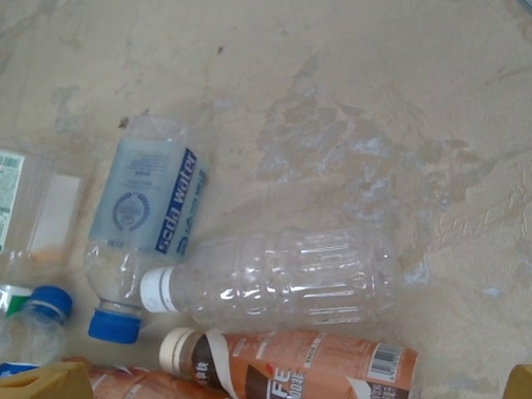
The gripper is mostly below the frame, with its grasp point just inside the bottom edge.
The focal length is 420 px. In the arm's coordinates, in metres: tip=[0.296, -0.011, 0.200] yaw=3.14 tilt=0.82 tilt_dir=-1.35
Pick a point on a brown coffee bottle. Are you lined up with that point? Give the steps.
Brown coffee bottle: pixel (307, 388)
Going straight down, the gripper lands at: (357, 377)
Gap right in the image ≈ -0.026 m
Gap up in the image ≈ -0.005 m
Image right, in the arm's axes = (cos(yaw), sin(yaw)) = (cos(3.14), sin(3.14)) = (-1.000, 0.002)
Image up, in the arm's axes = (-sin(yaw), cos(yaw)) = (-0.002, -1.000)
Move = gap right × image right + gap up × image up = -0.026 × (-1.000, 0.002) + (-0.005) × (-0.002, -1.000) = (0.026, 0.005) m
Target = tip + move = (0.296, -0.011) + (0.026, 0.005) = (0.322, -0.006) m
Distance to move = √(0.026² + 0.005²) = 0.026 m
Lined up (within 0.02 m)? 0.026 ≥ 0.02, so no
